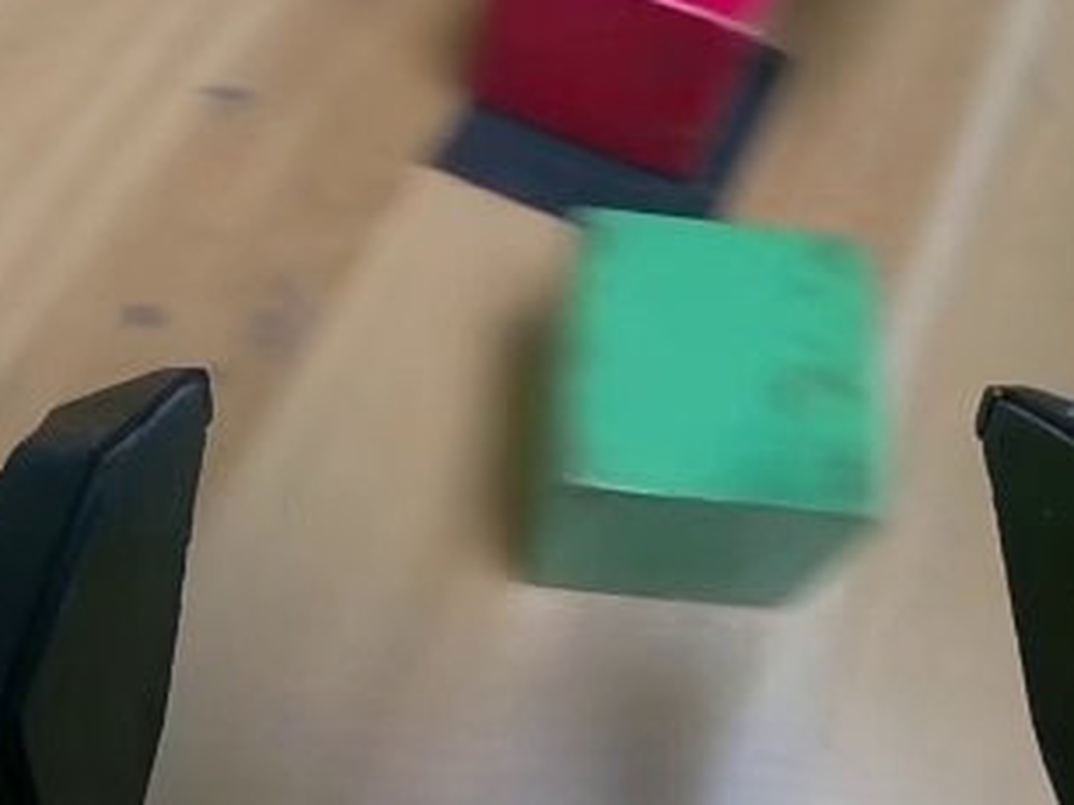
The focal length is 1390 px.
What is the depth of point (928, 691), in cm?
19.5
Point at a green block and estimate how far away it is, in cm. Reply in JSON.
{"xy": [711, 460], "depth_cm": 16.6}
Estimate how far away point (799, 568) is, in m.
0.18
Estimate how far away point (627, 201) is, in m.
0.23
